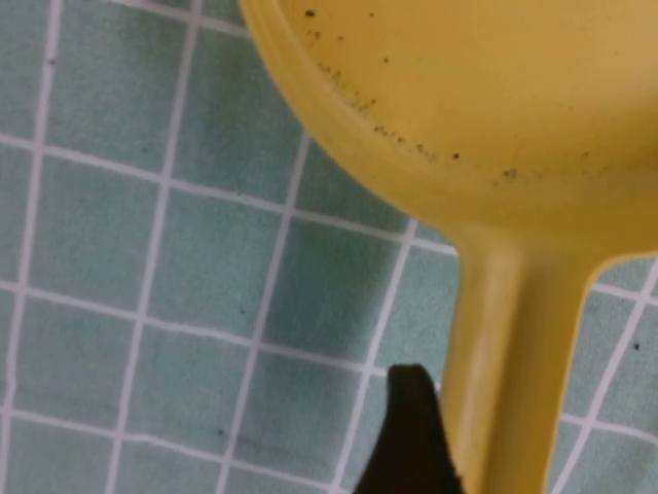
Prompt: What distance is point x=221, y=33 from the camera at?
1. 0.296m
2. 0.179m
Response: 2

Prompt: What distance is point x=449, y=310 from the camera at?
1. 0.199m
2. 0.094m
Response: 1

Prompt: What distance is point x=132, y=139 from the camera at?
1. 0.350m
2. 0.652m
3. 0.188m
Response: 3

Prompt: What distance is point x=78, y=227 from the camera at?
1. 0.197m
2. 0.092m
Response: 1

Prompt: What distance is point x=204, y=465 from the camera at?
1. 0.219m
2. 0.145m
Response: 1

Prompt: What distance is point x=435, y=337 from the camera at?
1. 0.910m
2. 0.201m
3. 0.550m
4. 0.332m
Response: 2

